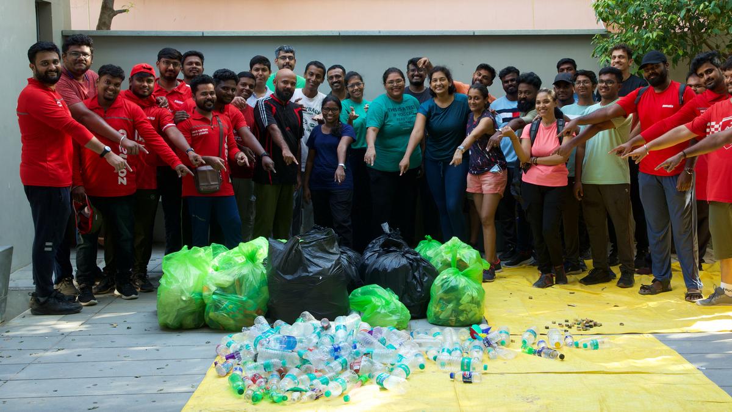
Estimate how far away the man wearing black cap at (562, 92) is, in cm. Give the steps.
Opposite edges: (562, 72), (565, 105)
True size ≈ 32.2 cm
Size in pixels = √((565 - 562)² + (105 - 72)²) = 33 px
Focal length ≈ 720 px
Distance = focal length × true size / size in pixels = 720 × 32.2 / 33 = 702.5 cm
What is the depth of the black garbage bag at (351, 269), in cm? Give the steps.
Opposite edges: (340, 246), (350, 293)
True size ≈ 37.4 cm
Size in pixels = √((350 - 340)² + (293 - 246)²) = 48 px
Distance = focal length × true size / size in pixels = 720 × 37.4 / 48 = 561.0 cm
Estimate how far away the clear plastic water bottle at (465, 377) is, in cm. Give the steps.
Opposite edges: (449, 376), (481, 377)
True size ≈ 18.2 cm
Size in pixels = √((481 - 449)² + (377 - 376)²) = 32 px
Distance = focal length × true size / size in pixels = 720 × 18.2 / 32 = 409.5 cm
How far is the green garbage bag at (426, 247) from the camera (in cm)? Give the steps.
Opposite edges: (435, 239), (422, 256)
True size ≈ 18.9 cm
Size in pixels = √((435 - 422)² + (256 - 239)²) = 21 px
Distance = focal length × true size / size in pixels = 720 × 18.9 / 21 = 648.0 cm
